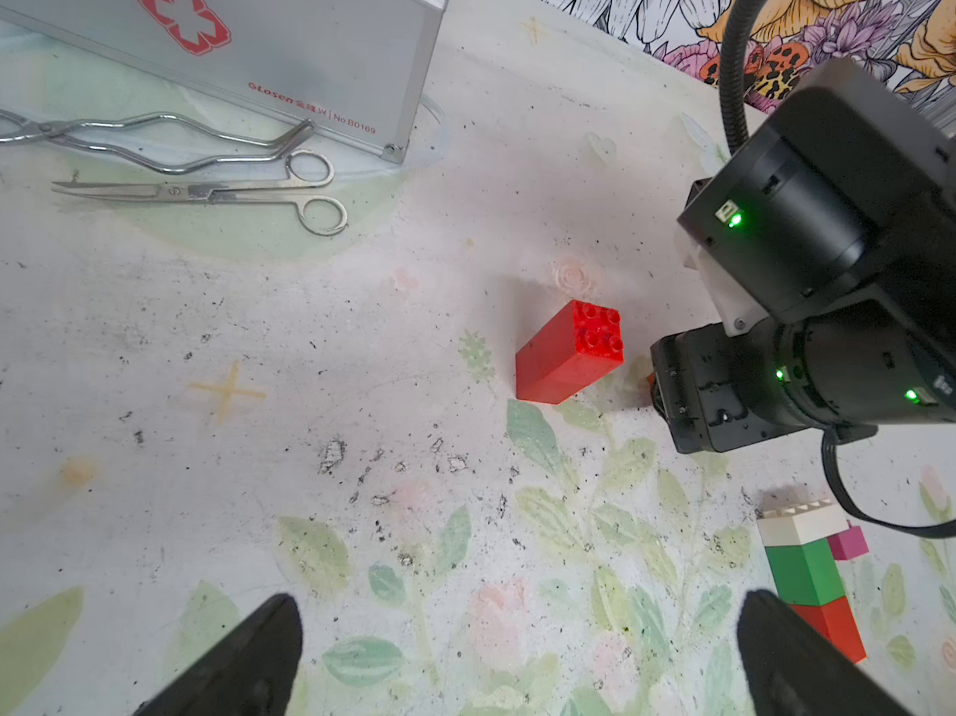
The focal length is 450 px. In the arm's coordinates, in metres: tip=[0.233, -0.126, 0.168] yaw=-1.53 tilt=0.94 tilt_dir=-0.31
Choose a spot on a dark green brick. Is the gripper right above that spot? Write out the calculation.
Dark green brick: pixel (806, 577)
Going straight down, the gripper lands at: (391, 588)
Gap right in the picture ≈ 0.290 m
Gap up in the picture ≈ 0.000 m
Picture right, in the arm's axes = (cos(yaw), sin(yaw)) = (cos(-1.53), sin(-1.53)) = (0.041, -0.999)
Picture up, in the arm's axes = (-sin(yaw), cos(yaw)) = (0.999, 0.041)
Move = gap right × picture right + gap up × picture up = 0.290 × (0.041, -0.999) + 0.000 × (0.999, 0.041) = (0.012, -0.290) m
Goal = tip + move = (0.233, -0.126) + (0.012, -0.290) = (0.245, -0.416) m
Length of the move = √(0.012² + (-0.290)²) = 0.290 m
Lined up (within 0.02 m)? 0.290 ≥ 0.02, so no
